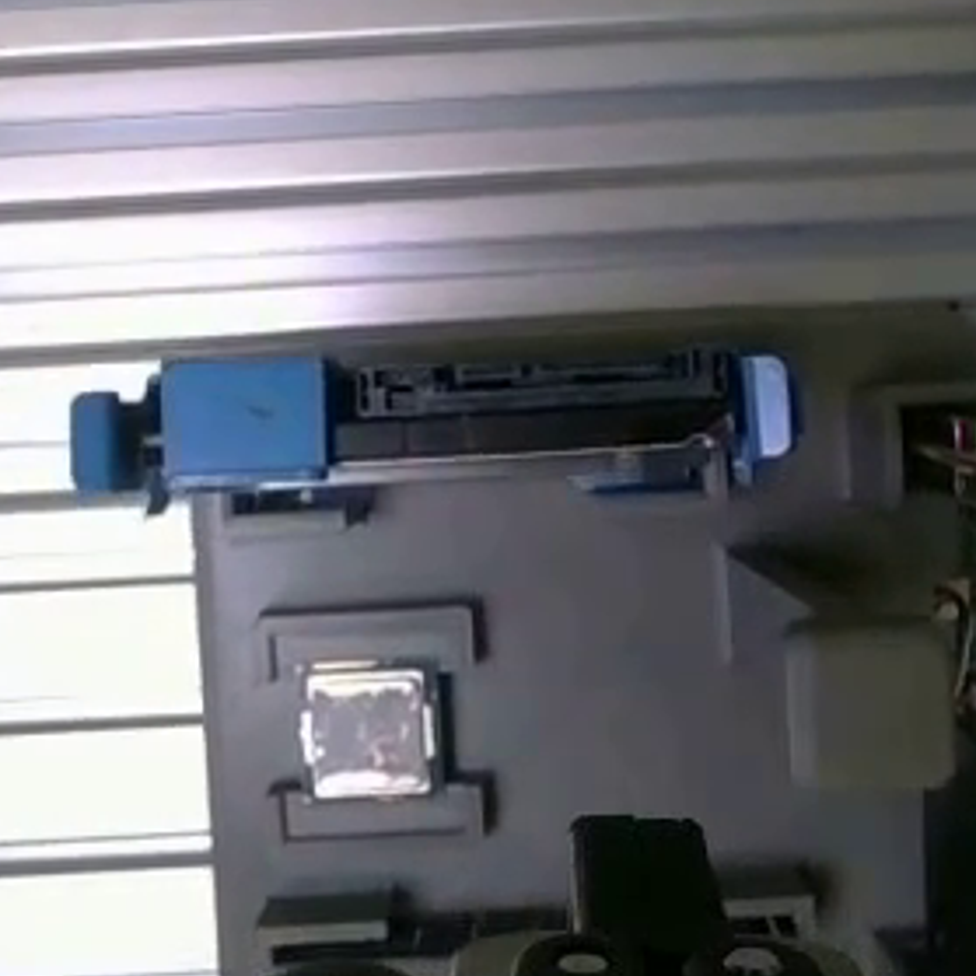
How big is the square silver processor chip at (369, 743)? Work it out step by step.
Physical span ≈ 3.5 cm
Edges: (369, 666), (369, 799)
Apparent span = 799 - 666 = 133 px
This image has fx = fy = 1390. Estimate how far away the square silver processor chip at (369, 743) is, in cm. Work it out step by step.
Depth = focal length * physical span / apparent span = 1390 * 3.5 / 133 = 36.6 cm
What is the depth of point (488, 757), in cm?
37.3
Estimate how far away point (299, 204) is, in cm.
37.9
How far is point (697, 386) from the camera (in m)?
0.225
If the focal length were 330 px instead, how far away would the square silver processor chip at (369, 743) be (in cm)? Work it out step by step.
Depth = focal length * physical span / apparent span = 330 * 3.5 / 133 = 8.7 cm
